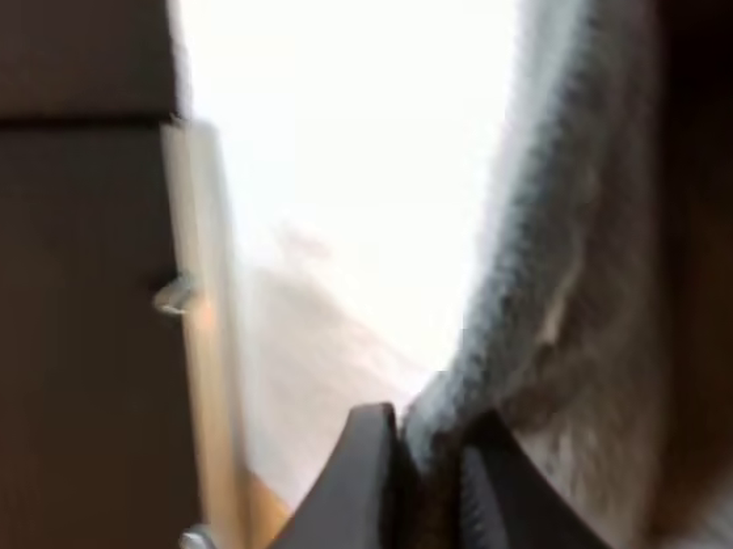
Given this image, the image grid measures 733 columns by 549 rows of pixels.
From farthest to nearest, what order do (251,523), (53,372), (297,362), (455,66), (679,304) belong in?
(53,372) → (251,523) → (297,362) → (455,66) → (679,304)

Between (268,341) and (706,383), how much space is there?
1.247 feet

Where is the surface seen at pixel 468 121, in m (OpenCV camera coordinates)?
(0.043, -0.065, 0.337)

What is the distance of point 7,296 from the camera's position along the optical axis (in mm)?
914

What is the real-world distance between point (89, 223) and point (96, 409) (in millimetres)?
220

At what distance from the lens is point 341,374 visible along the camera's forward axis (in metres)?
0.472

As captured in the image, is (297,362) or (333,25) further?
(297,362)

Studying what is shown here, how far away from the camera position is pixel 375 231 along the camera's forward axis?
42.1cm

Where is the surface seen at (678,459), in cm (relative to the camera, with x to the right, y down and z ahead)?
(9.9, 5.9, 25.2)

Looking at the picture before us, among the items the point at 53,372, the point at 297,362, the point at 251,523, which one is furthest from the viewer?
the point at 53,372

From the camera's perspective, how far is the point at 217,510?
0.688 meters

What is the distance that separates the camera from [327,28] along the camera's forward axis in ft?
1.480

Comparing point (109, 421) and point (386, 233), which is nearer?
point (386, 233)

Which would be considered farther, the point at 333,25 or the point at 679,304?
the point at 333,25

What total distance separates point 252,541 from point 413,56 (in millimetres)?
434

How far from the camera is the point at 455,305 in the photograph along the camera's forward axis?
358 mm

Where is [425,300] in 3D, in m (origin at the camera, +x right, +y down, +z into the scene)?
(0.028, 0.013, 0.381)

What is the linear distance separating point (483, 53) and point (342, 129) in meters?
0.137

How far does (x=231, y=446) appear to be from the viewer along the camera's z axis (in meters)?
0.645

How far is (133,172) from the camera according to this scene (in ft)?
3.146

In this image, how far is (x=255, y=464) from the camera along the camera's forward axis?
0.624 m

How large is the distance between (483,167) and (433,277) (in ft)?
0.213

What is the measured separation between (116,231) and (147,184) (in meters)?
0.067
